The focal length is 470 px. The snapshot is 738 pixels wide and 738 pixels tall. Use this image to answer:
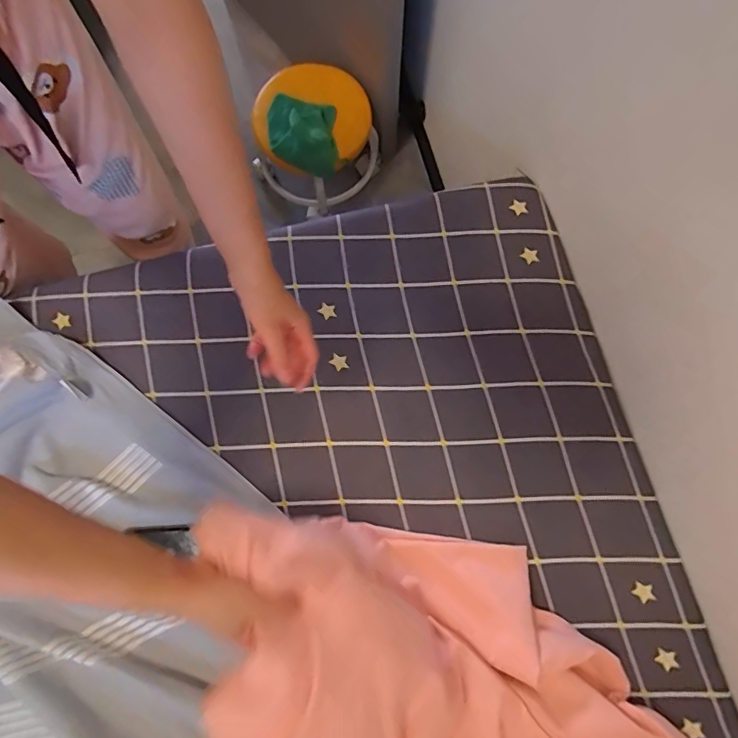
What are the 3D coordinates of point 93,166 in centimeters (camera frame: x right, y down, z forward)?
(-34.2, -25.2, 58.1)

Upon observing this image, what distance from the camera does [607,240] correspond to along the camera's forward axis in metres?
0.553

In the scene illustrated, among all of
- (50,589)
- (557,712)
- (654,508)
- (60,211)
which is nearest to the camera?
(50,589)

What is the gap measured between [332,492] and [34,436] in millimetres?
395

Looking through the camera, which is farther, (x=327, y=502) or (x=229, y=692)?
(x=327, y=502)

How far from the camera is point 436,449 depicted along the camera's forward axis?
615 mm

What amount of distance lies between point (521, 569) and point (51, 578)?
483 mm

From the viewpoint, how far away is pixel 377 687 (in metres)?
0.411

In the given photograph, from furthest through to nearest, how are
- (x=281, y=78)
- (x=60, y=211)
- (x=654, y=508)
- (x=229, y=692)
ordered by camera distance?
(x=60, y=211), (x=281, y=78), (x=654, y=508), (x=229, y=692)

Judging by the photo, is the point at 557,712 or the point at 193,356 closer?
the point at 557,712

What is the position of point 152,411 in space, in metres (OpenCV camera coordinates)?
(-0.289, 0.057, 0.623)

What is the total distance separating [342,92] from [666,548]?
101.9 centimetres

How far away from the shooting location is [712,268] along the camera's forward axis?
1.465 feet

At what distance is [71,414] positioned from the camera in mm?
617

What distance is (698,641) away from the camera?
551 mm

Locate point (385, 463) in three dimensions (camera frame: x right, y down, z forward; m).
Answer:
(0.021, 0.124, 0.612)

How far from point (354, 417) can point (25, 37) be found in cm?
52.4

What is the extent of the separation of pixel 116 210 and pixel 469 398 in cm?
55.4

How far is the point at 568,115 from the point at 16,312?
740mm

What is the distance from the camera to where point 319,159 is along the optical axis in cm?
93.9

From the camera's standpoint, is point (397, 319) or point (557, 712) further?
point (397, 319)

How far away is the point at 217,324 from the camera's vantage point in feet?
2.141

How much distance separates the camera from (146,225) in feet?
2.292
